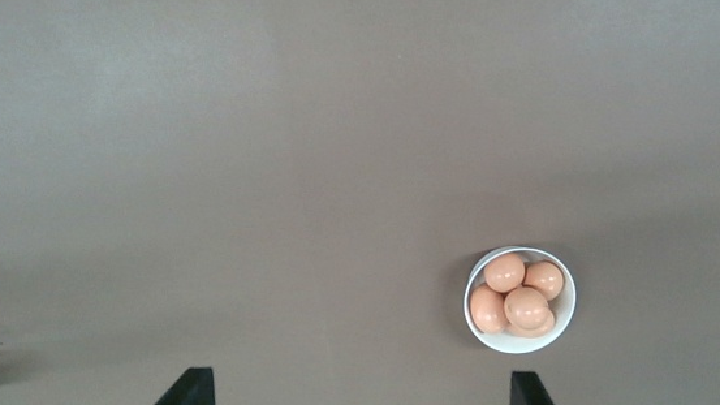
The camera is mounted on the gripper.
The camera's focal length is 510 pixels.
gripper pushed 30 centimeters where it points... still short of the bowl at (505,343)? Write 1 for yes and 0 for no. 1
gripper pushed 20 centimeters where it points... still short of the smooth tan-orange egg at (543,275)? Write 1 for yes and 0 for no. 1
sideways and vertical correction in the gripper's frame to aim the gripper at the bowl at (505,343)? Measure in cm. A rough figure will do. 13 to the right, then 14 down
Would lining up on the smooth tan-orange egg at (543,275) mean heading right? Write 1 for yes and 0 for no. 1
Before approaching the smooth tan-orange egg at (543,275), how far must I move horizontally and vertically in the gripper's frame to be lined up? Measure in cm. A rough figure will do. 16 to the right, then 6 down
